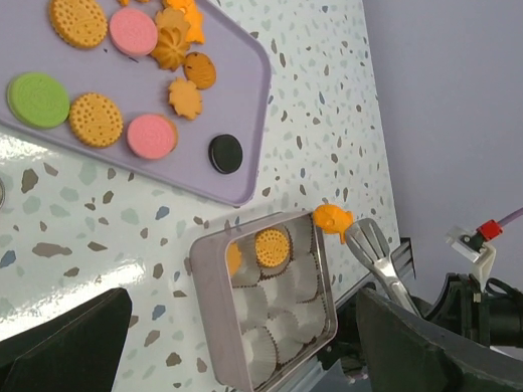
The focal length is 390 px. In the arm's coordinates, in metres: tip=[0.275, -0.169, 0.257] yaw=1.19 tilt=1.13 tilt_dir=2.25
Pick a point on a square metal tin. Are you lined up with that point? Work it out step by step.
Square metal tin: at (210, 317)
Where the gripper would land if lowered straight down: (32, 273)
Offset right in the image ≈ 0.178 m
Offset up in the image ≈ -0.056 m
Image right, in the arm's axes = (cos(yaw), sin(yaw)) = (cos(1.19), sin(1.19)) = (0.372, 0.928)
Image up, in the arm's axes = (-sin(yaw), cos(yaw)) = (-0.928, 0.372)
Move = offset right * image right + offset up * image up = 0.178 * (0.372, 0.928) + (-0.056) * (-0.928, 0.372) = (0.118, 0.144) m
Goal = tip + move = (0.275, -0.169) + (0.118, 0.144) = (0.393, -0.025) m
Distance to move = sqrt(0.118^2 + 0.144^2) = 0.186 m
Lined up (within 0.02 m)? 0.186 >= 0.02, so no
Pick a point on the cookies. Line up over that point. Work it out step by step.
Cookies: at (95, 119)
Where the gripper would land if lowered straight down: (32, 273)
Offset right in the image ≈ 0.042 m
Offset up in the image ≈ 0.134 m
Image right, in the arm's axes = (cos(yaw), sin(yaw)) = (cos(1.19), sin(1.19)) = (0.372, 0.928)
Image up, in the arm's axes = (-sin(yaw), cos(yaw)) = (-0.928, 0.372)
Move = offset right * image right + offset up * image up = 0.042 * (0.372, 0.928) + 0.134 * (-0.928, 0.372) = (-0.109, 0.089) m
Goal = tip + move = (0.275, -0.169) + (-0.109, 0.089) = (0.166, -0.080) m
Distance to move = sqrt((-0.109)^2 + 0.089^2) = 0.141 m
Lined up to begin with (within 0.02 m)? 0.141 >= 0.02, so no
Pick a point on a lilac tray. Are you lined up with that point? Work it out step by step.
Lilac tray: at (236, 112)
Where the gripper would land if lowered straight down: (32, 273)
Offset right in the image ≈ 0.221 m
Offset up in the image ≈ 0.192 m
Image right, in the arm's axes = (cos(yaw), sin(yaw)) = (cos(1.19), sin(1.19)) = (0.372, 0.928)
Image up, in the arm's axes = (-sin(yaw), cos(yaw)) = (-0.928, 0.372)
Move = offset right * image right + offset up * image up = 0.221 * (0.372, 0.928) + 0.192 * (-0.928, 0.372) = (-0.096, 0.277) m
Goal = tip + move = (0.275, -0.169) + (-0.096, 0.277) = (0.179, 0.108) m
Distance to move = sqrt((-0.096)^2 + 0.277^2) = 0.293 m
Lined up (within 0.02 m)? 0.293 >= 0.02, so no
